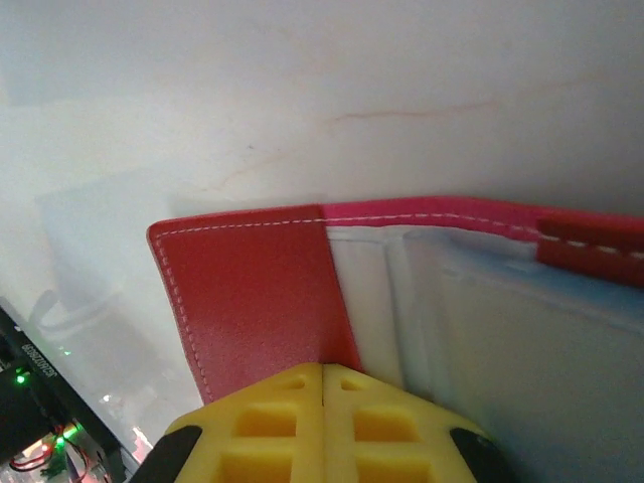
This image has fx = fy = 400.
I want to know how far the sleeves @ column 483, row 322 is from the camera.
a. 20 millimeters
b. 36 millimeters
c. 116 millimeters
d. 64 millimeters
d

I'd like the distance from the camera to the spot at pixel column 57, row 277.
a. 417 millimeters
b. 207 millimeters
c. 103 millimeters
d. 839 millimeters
b

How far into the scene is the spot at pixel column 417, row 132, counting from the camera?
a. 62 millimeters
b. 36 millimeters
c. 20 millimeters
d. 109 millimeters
a

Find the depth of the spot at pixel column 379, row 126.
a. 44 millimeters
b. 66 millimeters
b

